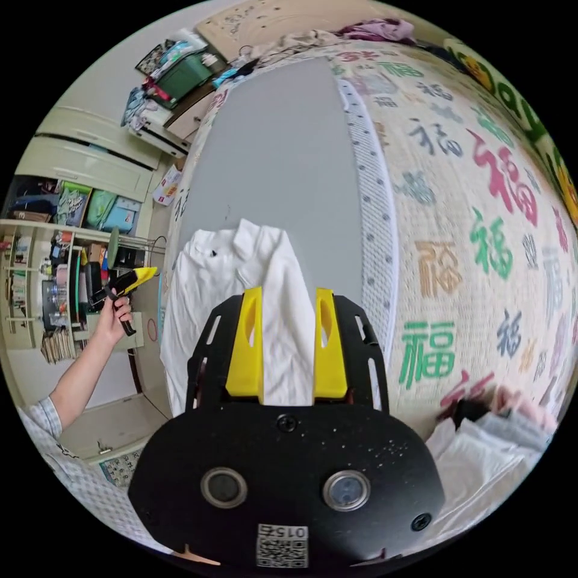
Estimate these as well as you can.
I'm trying to figure out if the bed at pixel (427, 198) or the grey mat at pixel (271, 150) is closer to the camera. Which? the bed
Is the spot at (230, 268) nearer to the camera than the spot at (322, 224), or the other way round? the spot at (322, 224)
hey which is further back, the point at pixel (211, 283) or the spot at (294, 310) the point at pixel (211, 283)
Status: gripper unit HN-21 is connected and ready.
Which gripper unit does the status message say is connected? The connected gripper unit is HN-21.
Is the spot at (167, 336) nearer to the point the photo was taken from than the spot at (374, 159)? no
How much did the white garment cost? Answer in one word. Unknown
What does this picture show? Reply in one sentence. It shows a wide, round view of a room where a black and yellow gripper is at a white piece of clothing on a grey surface.
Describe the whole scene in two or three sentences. A black and yellow gripper is over a white garment lying on a flat grey surface, next to a pale cover printed with colourful Chinese characters. On the left, a person's arm holds another black and yellow device in front of cluttered shelves. More folded or piled clothes lie at the lower right, and a green container sits among other items near the top.
